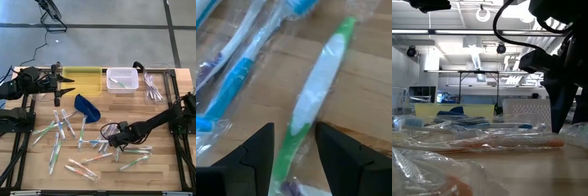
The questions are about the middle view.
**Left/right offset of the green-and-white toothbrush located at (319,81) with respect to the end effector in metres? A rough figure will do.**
right by 0.01 meters

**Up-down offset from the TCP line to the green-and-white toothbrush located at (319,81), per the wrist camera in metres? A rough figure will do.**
up by 0.03 meters

